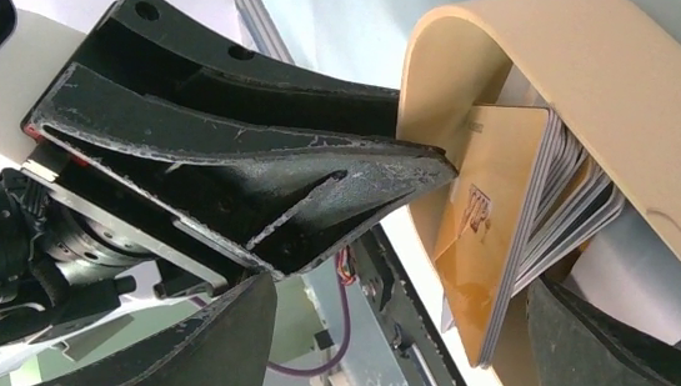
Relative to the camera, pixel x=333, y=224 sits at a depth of 0.202 meters.
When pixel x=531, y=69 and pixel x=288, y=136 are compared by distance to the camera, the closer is pixel x=531, y=69.
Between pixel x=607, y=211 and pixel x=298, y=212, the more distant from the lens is pixel x=298, y=212.
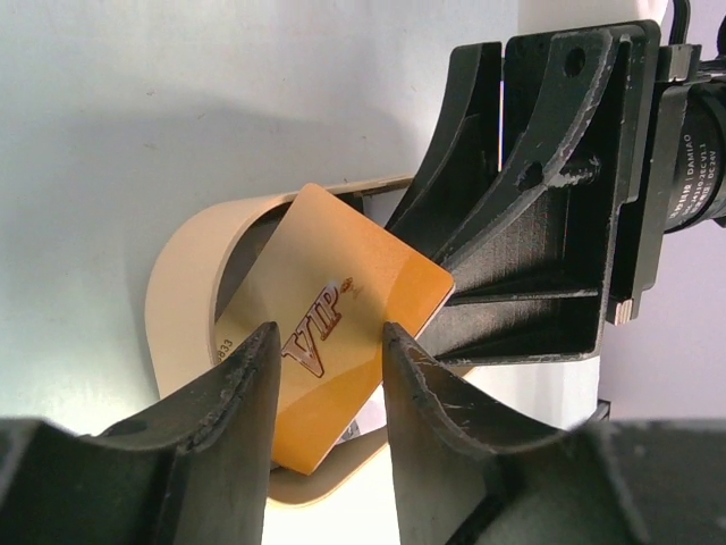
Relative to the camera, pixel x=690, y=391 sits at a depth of 0.708 meters.
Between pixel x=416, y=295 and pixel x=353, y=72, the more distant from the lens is pixel x=353, y=72.
